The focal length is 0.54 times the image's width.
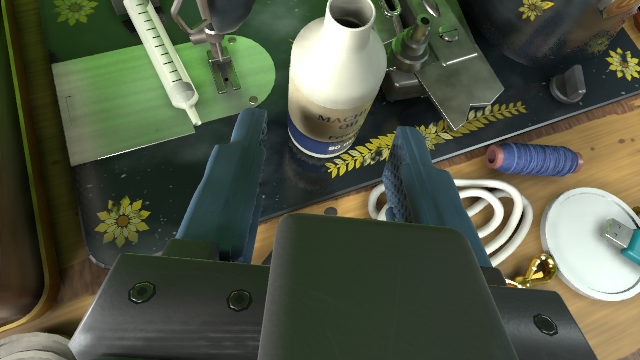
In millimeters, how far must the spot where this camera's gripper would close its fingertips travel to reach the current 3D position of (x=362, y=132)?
56

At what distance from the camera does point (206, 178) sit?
0.11 metres

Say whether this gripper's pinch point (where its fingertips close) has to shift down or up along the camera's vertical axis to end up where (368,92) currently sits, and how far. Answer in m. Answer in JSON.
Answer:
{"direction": "up", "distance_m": 0.019}

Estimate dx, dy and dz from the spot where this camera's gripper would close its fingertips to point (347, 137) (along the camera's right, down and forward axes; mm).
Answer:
(10, -6, 20)

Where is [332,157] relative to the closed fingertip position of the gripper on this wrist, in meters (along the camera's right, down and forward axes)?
(0.003, 0.003, 0.044)

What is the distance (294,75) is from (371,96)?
0.03 meters

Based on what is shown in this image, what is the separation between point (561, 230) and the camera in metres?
0.20

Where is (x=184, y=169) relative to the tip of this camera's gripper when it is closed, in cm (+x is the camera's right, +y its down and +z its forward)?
(-7.6, 1.0, 3.3)

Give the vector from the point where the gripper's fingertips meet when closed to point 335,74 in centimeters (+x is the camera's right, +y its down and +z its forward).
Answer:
(0.2, -2.4, -2.4)

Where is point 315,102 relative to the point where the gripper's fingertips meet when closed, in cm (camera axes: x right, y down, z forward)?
(-0.6, -1.6, -1.2)

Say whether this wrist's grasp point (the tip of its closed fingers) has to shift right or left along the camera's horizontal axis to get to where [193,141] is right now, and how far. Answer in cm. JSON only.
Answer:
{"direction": "left", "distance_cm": 7.3}

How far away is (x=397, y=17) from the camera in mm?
198

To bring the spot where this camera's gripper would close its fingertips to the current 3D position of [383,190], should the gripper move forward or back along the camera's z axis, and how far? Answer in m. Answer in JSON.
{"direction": "forward", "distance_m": 0.044}

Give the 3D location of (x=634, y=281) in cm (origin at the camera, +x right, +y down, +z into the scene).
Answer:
(17.6, 5.7, 20.0)

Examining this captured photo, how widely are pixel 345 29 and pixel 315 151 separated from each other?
80 millimetres

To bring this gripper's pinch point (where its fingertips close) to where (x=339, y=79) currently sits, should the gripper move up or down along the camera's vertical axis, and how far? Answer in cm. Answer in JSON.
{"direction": "up", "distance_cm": 2.2}

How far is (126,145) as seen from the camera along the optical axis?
0.19 m

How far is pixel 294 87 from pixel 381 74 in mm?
36

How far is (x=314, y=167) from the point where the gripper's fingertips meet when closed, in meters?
0.04

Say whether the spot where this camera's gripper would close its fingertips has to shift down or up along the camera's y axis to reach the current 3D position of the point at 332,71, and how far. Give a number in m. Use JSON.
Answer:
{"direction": "up", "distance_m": 0.025}
